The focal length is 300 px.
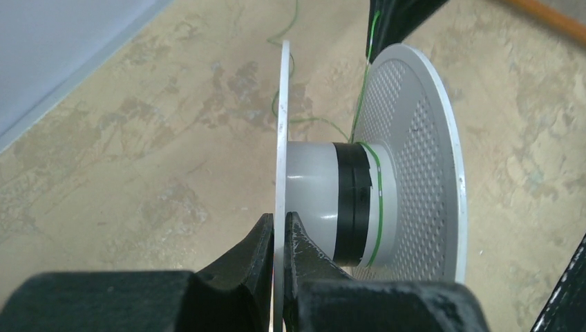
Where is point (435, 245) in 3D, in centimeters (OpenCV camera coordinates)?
(5.7, 3.2, 12.3)

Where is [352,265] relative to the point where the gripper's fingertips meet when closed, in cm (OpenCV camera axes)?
(4.0, 3.2, 2.7)

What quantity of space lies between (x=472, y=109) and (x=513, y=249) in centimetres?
20.4

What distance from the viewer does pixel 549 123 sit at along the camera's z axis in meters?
0.437

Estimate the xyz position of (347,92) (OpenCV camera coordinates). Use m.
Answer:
(0.075, -0.116, 0.449)

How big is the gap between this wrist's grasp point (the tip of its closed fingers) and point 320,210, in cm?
2.4

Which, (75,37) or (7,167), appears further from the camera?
(75,37)

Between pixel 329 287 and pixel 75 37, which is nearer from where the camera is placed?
pixel 329 287

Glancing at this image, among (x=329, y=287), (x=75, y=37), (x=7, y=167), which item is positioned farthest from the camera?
(x=75, y=37)

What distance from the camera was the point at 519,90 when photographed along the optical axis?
45.1cm

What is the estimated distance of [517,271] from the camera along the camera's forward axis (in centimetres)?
38.4

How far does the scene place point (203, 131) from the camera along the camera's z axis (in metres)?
0.432

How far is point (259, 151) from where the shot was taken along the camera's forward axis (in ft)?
1.393

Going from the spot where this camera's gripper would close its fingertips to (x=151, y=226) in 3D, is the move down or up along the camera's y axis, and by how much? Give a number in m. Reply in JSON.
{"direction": "down", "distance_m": 0.052}

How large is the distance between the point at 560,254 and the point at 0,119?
80.9 centimetres

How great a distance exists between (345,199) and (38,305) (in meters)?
0.141

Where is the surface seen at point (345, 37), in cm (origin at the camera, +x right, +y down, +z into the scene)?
(7.8, -21.1, 47.4)

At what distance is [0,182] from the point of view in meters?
0.411

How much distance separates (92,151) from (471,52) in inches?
23.48

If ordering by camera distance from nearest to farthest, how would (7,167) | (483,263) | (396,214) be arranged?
(396,214) → (483,263) → (7,167)

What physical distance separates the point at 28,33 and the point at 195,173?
29.1 cm

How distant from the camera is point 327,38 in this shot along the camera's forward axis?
47.3 centimetres

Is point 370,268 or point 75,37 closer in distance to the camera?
point 370,268

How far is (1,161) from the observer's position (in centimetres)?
41.9

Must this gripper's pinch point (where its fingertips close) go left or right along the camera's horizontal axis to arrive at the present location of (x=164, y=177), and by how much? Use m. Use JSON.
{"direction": "left", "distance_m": 0.179}

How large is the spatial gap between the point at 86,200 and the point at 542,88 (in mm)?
691

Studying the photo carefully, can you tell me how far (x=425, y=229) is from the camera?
0.132m
